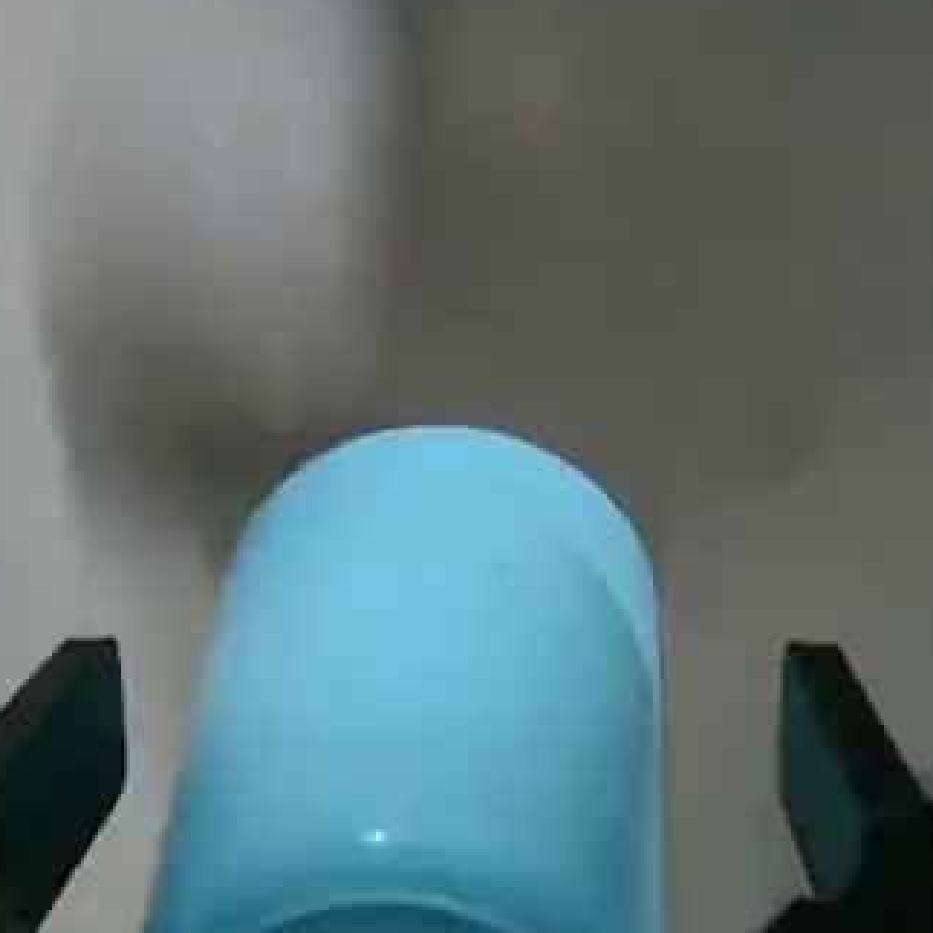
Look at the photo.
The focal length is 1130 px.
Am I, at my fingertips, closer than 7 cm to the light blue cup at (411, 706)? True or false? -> True
